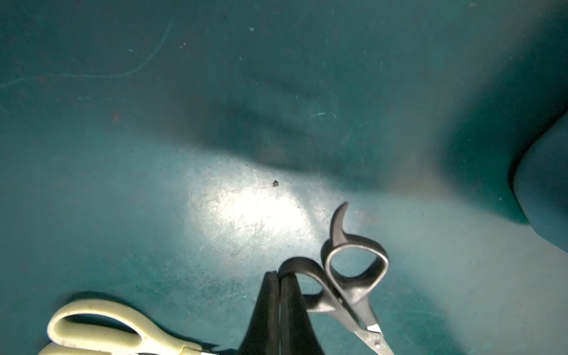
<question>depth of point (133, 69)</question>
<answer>0.104 meters or so.</answer>
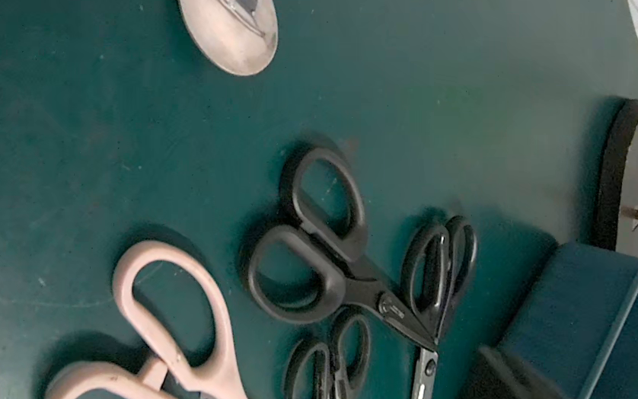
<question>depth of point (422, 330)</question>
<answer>0.331 meters or so.</answer>
